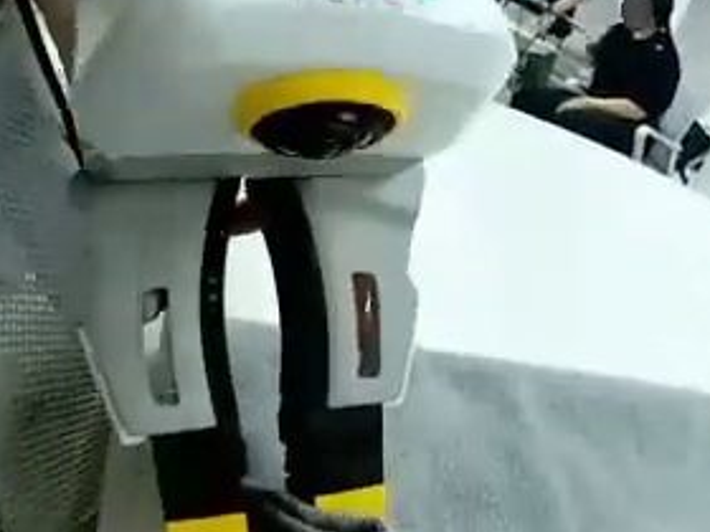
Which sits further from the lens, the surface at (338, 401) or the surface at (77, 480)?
The surface at (77, 480) is farther.

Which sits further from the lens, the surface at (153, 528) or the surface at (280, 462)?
The surface at (280, 462) is farther.

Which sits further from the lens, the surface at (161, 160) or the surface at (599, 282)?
The surface at (599, 282) is farther.

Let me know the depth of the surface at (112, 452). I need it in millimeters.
That's 182 millimetres.

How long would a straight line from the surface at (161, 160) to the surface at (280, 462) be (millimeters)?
Estimated: 143 millimetres.

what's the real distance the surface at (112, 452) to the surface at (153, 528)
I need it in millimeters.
Somewhere around 36 millimetres.

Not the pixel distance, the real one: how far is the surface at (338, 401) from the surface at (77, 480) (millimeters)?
120 millimetres or so.

